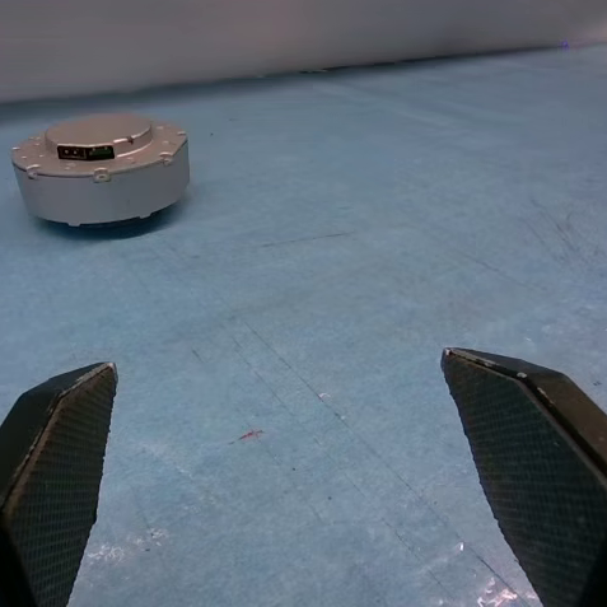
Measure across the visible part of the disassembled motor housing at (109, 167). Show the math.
True size: about 8.8 cm
Endpoints: (19, 179), (188, 158)
Size in pixels = sqrt((188 - 19)^2 + (179 - 158)^2) = 170 px
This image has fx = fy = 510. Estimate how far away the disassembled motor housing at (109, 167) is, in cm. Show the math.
Distance = focal length * true size / size in pixels = 510 * 8.8 / 170 = 26.4 cm
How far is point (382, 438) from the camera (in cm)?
15.5
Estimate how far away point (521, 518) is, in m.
0.078
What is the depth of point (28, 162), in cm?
25.4
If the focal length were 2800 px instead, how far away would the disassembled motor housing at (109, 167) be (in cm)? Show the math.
Distance = focal length * true size / size in pixels = 2800 * 8.8 / 170 = 144.9 cm
